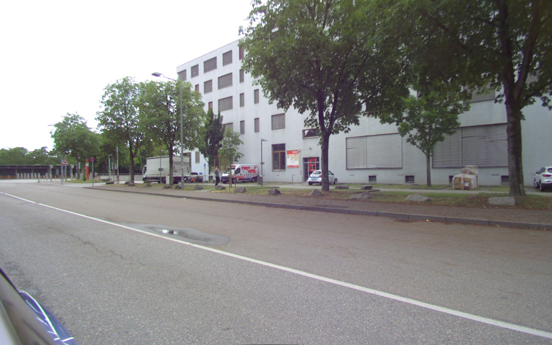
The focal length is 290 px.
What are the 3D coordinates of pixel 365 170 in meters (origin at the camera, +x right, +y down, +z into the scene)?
(9.79, -0.06, 30.01)

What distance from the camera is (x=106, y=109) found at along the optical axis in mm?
28674

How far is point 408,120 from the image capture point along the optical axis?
23917 millimetres

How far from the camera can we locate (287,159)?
36.5 m

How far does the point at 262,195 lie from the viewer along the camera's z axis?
16.2 m

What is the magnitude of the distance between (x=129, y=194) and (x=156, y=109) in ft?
24.1

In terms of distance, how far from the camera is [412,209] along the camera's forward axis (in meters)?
9.77

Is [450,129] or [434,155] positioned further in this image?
[434,155]

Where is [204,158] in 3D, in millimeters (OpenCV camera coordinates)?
(-11237, -2086, 47698)

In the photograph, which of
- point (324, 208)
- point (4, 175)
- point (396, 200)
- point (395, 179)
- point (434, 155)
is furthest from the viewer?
point (4, 175)

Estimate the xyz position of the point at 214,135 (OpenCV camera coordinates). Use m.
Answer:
(-8.03, -4.86, 39.98)

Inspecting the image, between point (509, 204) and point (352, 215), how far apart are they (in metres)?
5.12

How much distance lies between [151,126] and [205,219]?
17.7 metres

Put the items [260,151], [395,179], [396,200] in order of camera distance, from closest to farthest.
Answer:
[396,200] < [395,179] < [260,151]

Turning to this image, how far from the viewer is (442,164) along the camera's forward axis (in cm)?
2560

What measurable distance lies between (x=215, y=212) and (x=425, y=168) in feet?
73.9

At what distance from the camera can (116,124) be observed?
1119 inches

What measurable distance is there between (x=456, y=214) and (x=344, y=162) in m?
23.2

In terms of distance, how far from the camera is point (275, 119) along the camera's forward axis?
124 ft

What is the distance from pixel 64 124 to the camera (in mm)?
46232

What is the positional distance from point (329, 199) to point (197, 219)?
6450mm

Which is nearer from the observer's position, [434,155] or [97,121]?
[434,155]

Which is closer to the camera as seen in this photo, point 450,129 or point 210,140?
point 450,129
